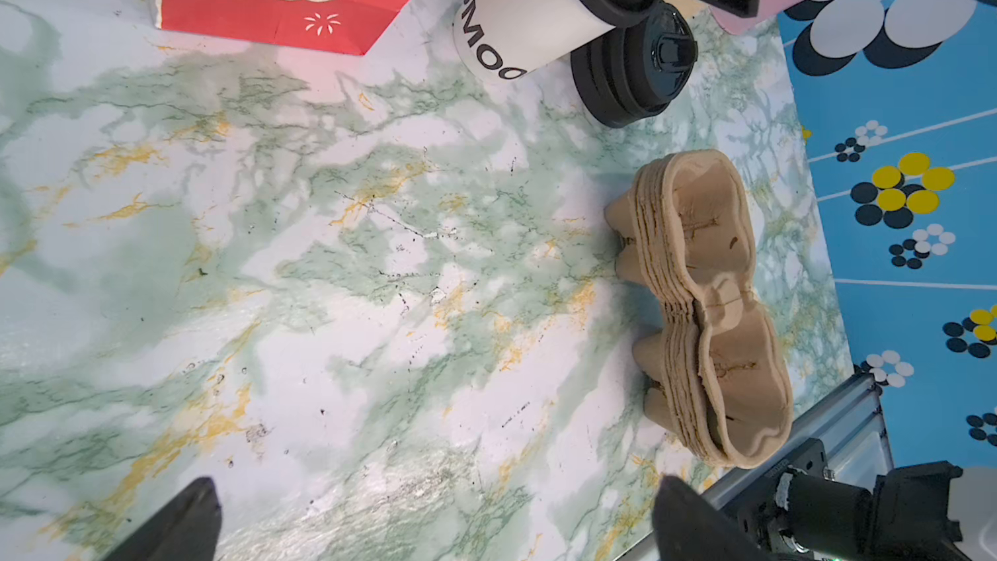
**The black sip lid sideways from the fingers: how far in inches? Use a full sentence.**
The horizontal offset in the image from the tool tip to the black sip lid is 6.2 in right.

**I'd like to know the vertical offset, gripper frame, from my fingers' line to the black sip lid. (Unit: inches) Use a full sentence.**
Measured in the wrist cam image, the black sip lid's vertical distance from the end effector's aim line is 1.9 in up.

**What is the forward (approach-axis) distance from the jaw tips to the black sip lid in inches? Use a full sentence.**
In the pointing direction, the distance still to close between the jaws and the black sip lid is 11.8 in.

